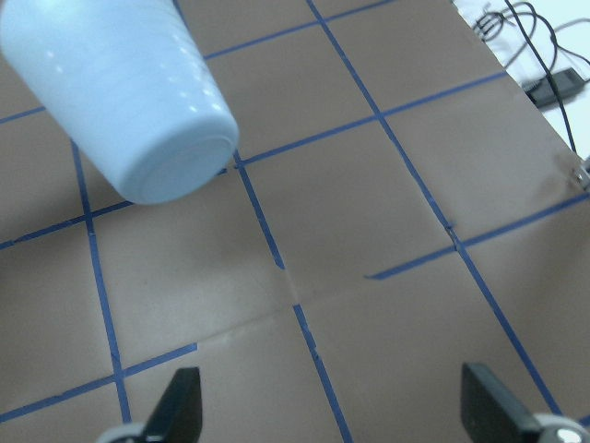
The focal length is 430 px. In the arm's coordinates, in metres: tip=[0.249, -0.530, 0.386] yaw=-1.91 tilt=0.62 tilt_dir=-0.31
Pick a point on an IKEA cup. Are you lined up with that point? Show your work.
IKEA cup: at (115, 68)
Where the gripper would land if lowered straight down: (319, 433)
Error right in the image ≈ -0.083 m
Error up in the image ≈ 0.114 m
Image right, in the arm's axes = (cos(yaw), sin(yaw)) = (cos(-1.91), sin(-1.91)) = (-0.333, -0.943)
Image up, in the arm's axes = (-sin(yaw), cos(yaw)) = (0.943, -0.333)
Move = error right · image right + error up · image up = -0.083 · (-0.333, -0.943) + 0.114 · (0.943, -0.333) = (0.135, 0.040) m
New position = tip + move = (0.249, -0.530) + (0.135, 0.040) = (0.384, -0.490) m
Length of the move = √(0.135² + 0.040²) = 0.141 m
Lined up (within 0.02 m)? 0.141 ≥ 0.02, so no
